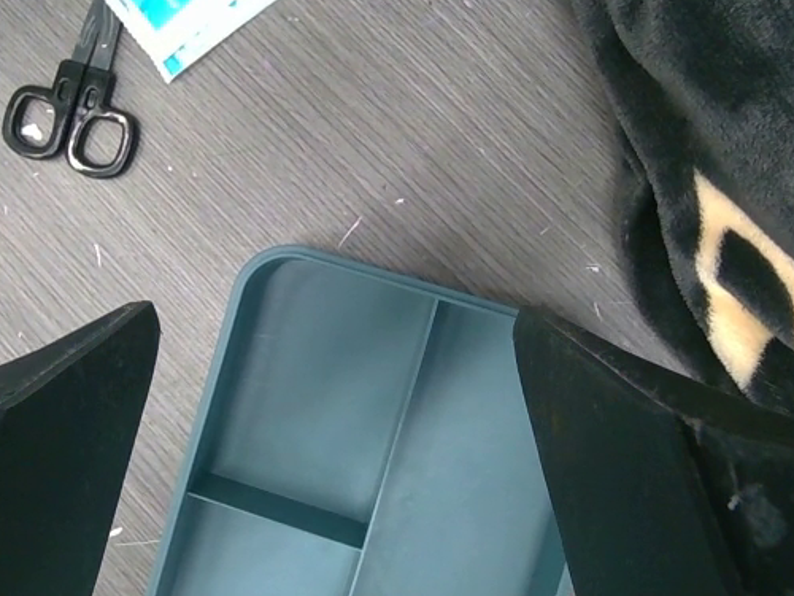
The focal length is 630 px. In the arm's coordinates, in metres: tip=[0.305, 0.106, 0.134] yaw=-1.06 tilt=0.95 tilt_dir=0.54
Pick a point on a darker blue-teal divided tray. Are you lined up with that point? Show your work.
Darker blue-teal divided tray: pixel (362, 482)
Spot straight below the gripper: (350, 305)
Gap right in the image ≈ 0.006 m
Gap up in the image ≈ -0.075 m
Image right, in the arm's axes = (cos(yaw), sin(yaw)) = (cos(-1.06), sin(-1.06)) = (0.489, -0.872)
Image up, in the arm's axes = (-sin(yaw), cos(yaw)) = (0.872, 0.489)
Move = gap right × image right + gap up × image up = 0.006 × (0.489, -0.872) + (-0.075) × (0.872, 0.489) = (-0.062, -0.042) m
Target = tip + move = (0.305, 0.106) + (-0.062, -0.042) = (0.243, 0.064) m
Distance to move = √((-0.062)² + (-0.042)²) = 0.075 m
Lined up (within 0.02 m)? 0.075 ≥ 0.02, so no
